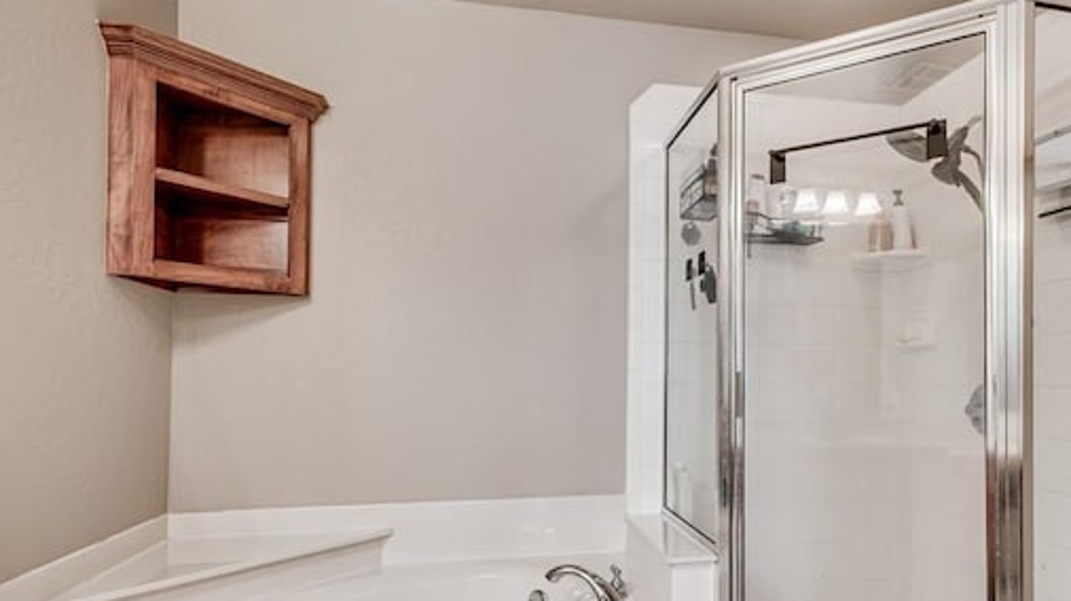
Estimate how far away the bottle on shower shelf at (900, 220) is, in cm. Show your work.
Edge pixels: (897, 189), (905, 252)
Physical span ~ 19.0 cm
Span in pixels = sqrt((905 - 897)**2 + (252 - 189)**2) = 64 px
Focal length ~ 700 px
Depth = focal length * physical span / span in pixels = 700 * 19.0 / 64 = 207.8 cm
